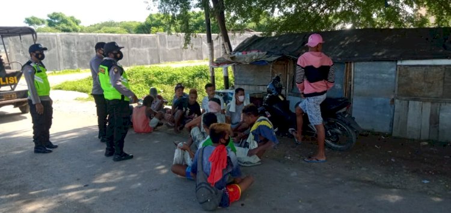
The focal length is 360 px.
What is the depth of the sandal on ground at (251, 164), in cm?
534.0
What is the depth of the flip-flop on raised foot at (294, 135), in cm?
641.0
